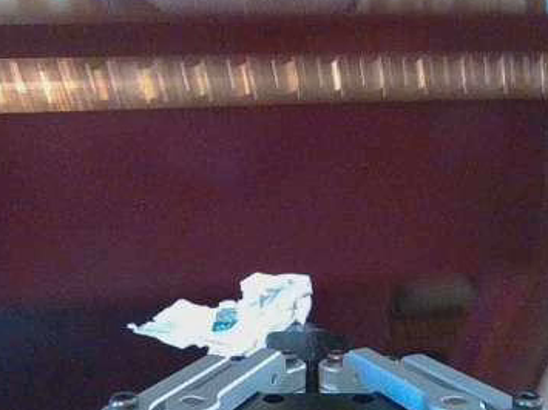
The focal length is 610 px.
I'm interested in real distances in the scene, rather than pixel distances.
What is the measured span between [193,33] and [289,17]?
4.5 cm

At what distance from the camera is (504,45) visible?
0.302m

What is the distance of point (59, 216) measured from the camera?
30.4 centimetres

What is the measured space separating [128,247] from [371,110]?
0.155 meters

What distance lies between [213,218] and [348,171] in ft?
0.243

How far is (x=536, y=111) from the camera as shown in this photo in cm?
31.9

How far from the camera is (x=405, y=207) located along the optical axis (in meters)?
0.331

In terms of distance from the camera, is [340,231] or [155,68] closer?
[155,68]

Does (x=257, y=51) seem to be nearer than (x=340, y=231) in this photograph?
Yes

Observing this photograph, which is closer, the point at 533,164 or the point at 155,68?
the point at 155,68

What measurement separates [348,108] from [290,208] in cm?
6.0

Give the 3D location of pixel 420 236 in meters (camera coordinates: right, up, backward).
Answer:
(0.083, -0.018, -0.341)

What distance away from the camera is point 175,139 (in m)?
0.296

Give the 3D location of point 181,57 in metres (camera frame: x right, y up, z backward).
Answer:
(-0.043, 0.069, -0.283)

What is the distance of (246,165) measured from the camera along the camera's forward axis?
1.005 feet

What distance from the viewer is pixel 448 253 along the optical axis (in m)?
0.349

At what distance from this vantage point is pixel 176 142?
29.6 cm
